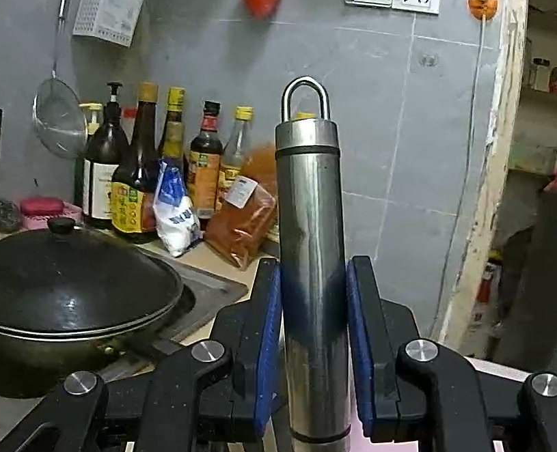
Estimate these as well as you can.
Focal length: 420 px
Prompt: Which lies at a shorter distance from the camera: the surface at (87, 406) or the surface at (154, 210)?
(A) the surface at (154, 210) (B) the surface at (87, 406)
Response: (B)

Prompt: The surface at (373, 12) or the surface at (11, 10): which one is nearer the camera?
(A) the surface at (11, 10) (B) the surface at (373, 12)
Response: (A)

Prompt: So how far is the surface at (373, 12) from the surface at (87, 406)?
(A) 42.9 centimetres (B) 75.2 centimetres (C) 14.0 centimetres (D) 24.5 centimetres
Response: (B)

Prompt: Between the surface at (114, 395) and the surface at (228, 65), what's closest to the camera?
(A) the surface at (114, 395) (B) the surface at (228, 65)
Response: (A)

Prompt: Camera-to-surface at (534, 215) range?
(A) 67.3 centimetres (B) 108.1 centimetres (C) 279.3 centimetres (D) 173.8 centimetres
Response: (D)

